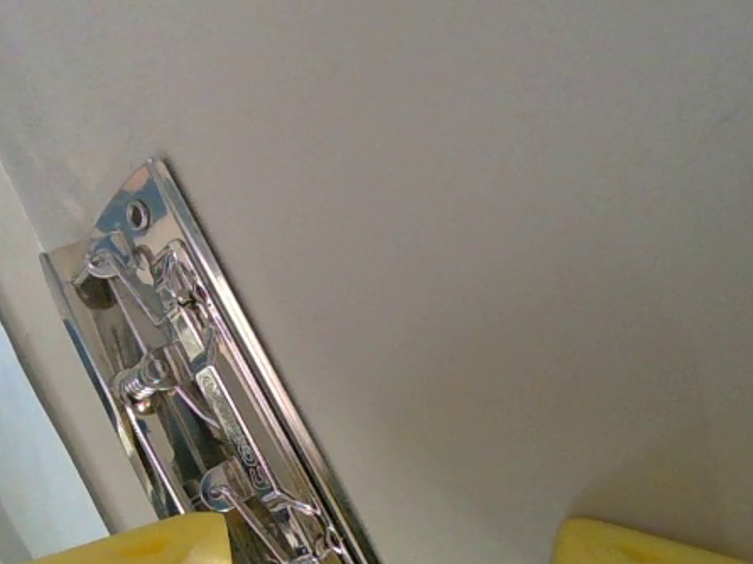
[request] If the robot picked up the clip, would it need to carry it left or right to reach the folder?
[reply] right
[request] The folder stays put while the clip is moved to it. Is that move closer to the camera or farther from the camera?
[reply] closer
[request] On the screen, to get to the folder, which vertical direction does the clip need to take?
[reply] up
